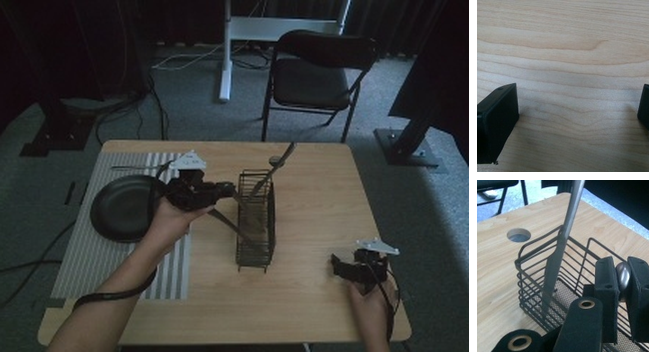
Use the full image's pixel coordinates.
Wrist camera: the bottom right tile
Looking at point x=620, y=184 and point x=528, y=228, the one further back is point x=620, y=184.
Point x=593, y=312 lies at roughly 7 cm from the camera.
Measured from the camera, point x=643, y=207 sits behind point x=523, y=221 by 76 cm.
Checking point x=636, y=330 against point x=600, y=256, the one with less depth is point x=636, y=330.
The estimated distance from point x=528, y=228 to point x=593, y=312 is 43 cm.
